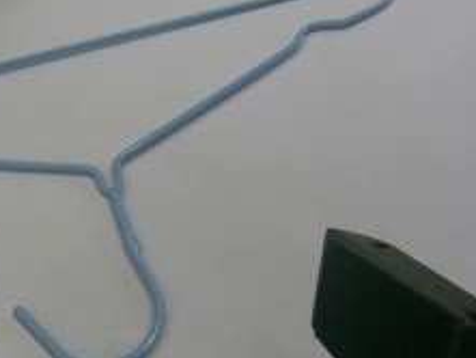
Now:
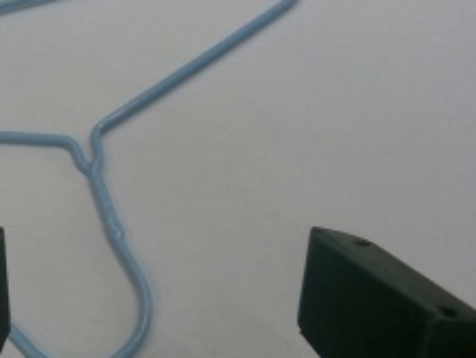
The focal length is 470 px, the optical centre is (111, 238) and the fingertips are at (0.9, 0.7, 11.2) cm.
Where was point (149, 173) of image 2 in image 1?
[165, 197]
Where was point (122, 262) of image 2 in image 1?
[138, 274]
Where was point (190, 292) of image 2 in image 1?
[202, 300]
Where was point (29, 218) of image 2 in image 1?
[53, 237]
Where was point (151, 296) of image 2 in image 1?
[165, 303]
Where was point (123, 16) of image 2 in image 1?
[143, 63]
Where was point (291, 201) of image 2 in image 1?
[299, 222]
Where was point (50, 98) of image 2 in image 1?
[77, 133]
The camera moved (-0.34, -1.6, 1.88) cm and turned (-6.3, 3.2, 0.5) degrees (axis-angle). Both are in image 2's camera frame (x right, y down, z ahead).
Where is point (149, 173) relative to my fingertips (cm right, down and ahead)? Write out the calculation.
Match in image 1: (165, 197)
Lens distortion: small
Corrected for the turn = (165, 197) rotated by (6.3, -3.2, -0.5) degrees = (139, 144)
Shift in y = 144 - 173 = -29 px
Pixels from centre = 144 - 238 = -94 px
Depth = (focal length * move down - pixels from centre * move ahead) / shift = (470 * (-1.6) - (-94) * 1.88) / (-29) = (-752 - (-176.72)) / (-29) = -575.28 / (-29) = 19.8 cm
Right of the camera = (x - centre x) * depth / focal length = (149 - 111) * 19.8 / 470 = 1.6 cm
Down from the camera = (y - centre y) * depth / focal length = (173 - 238) * 19.8 / 470 = -2.7 cm
From the fingertips = (right, down, depth) - fingertips = (1.6, -2.7, 19.8) - (0.9, 0.7, 11.2) = (0.7, -3.4, 8.6) cm
Would closing now pinch that exact spot? no
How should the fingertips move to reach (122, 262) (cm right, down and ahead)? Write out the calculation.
Match in image 1: (138, 274)
Lens distortion: small
Corrected for the turn = (138, 274) rotated by (6.3, -3.2, -0.5) degrees = (112, 222)
Shift in y = 222 - 262 = -40 px
Pixels from centre = 222 - 238 = -16 px
Depth = (focal length * move down - pixels from centre * move ahead) / shift = (470 * (-1.6) - (-16) * 1.88) / (-40) = (-752 - (-30.08)) / (-40) = -721.92 / (-40) = 18.0 cm
Right of the camera = (x - centre x) * depth / focal length = (122 - 111) * 18.0 / 470 = 0.4 cm
Down from the camera = (y - centre y) * depth / focal length = (262 - 238) * 18.0 / 470 = 0.9 cm
From the fingertips = (right, down, depth) - fingertips = (0.4, 0.9, 18.0) - (0.9, 0.7, 11.2) = (-0.5, 0.2, 6.8) cm
Would closing now pinch that exact spot? no
